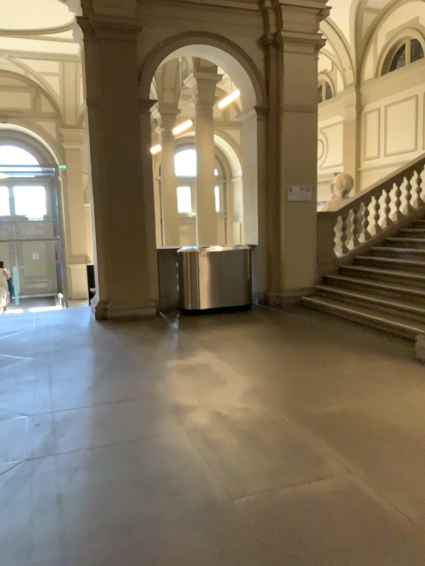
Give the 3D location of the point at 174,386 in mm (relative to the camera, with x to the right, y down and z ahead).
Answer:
(-330, 905, 4078)

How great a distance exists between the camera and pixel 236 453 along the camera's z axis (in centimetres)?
291

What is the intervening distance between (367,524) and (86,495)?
1.42 metres

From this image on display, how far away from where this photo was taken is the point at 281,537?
2.14 meters

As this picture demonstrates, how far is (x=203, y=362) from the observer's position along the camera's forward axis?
15.5 feet

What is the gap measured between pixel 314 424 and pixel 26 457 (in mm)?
1885

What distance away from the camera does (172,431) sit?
3234mm

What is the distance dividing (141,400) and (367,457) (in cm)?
178

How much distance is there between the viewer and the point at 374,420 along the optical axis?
131 inches

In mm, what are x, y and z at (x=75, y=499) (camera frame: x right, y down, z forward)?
(-718, 1136, 2475)

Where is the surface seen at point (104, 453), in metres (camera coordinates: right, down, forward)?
(-0.68, 1.07, 2.95)

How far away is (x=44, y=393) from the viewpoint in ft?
13.2

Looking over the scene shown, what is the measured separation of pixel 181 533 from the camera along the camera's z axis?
7.20 ft

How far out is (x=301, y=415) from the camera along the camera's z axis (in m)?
3.44

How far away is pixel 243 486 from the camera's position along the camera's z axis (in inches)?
101
